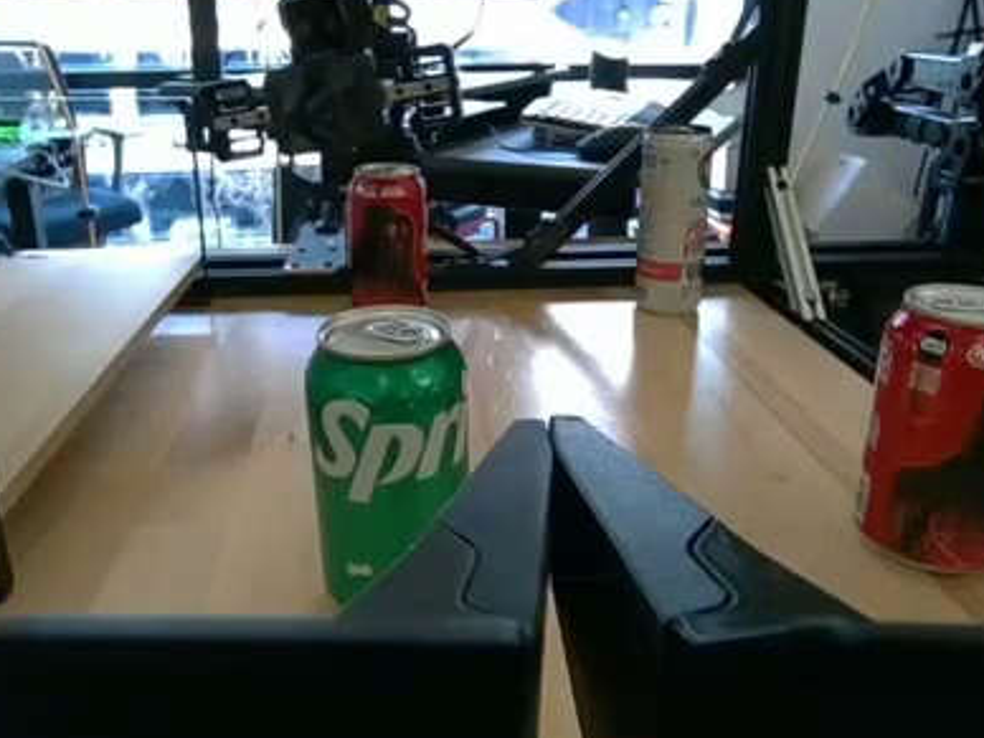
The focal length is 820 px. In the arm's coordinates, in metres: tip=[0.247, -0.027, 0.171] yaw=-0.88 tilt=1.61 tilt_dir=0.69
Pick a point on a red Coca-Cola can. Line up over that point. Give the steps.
Red Coca-Cola can: at (964, 358)
Spot straight below the gripper: below the picture
Offset right in the picture ≈ 0.199 m
Offset up in the picture ≈ 0.221 m
Picture right, in the arm's axes = (cos(yaw), sin(yaw)) = (cos(-0.88), sin(-0.88)) = (0.637, -0.771)
Picture up, in the arm's axes = (-sin(yaw), cos(yaw)) = (0.771, 0.637)
Move = offset right · picture right + offset up · picture up = 0.199 · (0.637, -0.771) + 0.221 · (0.771, 0.637) = (0.297, -0.013) m
Target = tip + move = (0.247, -0.027) + (0.297, -0.013) = (0.544, -0.040) m
Distance to move = √(0.297² + (-0.013)²) = 0.297 m
Lined up to begin with (within 0.02 m)? 0.297 ≥ 0.02, so no
